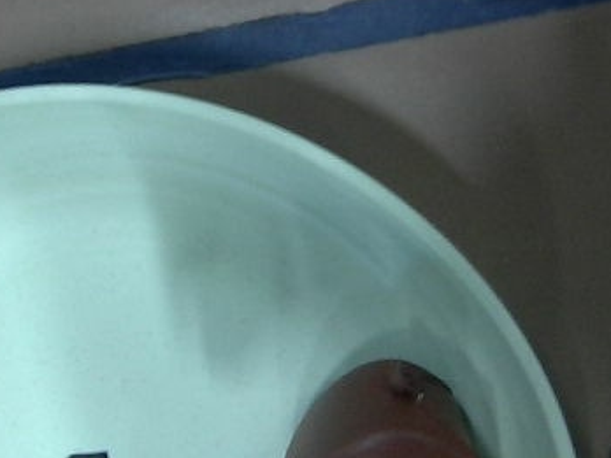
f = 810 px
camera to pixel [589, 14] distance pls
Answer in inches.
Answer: 6.5 inches or so.
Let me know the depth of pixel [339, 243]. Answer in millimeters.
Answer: The camera is 175 millimeters from pixel [339, 243].
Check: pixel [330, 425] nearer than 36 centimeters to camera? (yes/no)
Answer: yes
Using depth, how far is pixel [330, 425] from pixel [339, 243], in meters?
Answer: About 0.038 meters, straight-line.
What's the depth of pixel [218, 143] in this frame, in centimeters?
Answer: 16.3 centimeters.
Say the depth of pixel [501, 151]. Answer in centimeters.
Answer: It's 17.5 centimeters away.
